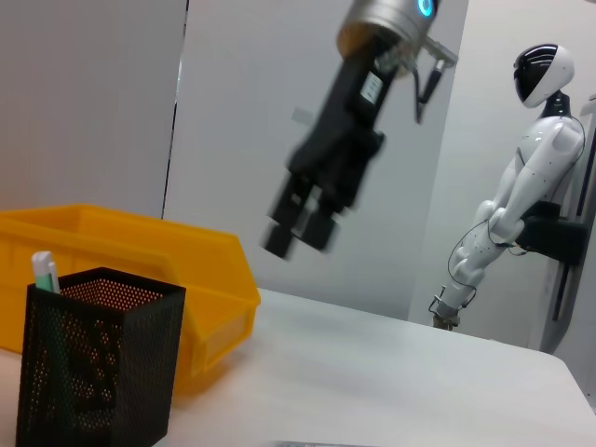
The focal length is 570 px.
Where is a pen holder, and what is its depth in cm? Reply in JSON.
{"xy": [103, 373], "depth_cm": 34.1}
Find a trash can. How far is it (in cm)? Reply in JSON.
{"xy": [141, 252], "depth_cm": 44.1}
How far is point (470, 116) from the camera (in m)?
2.352
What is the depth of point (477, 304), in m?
2.470
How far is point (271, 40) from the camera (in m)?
0.818
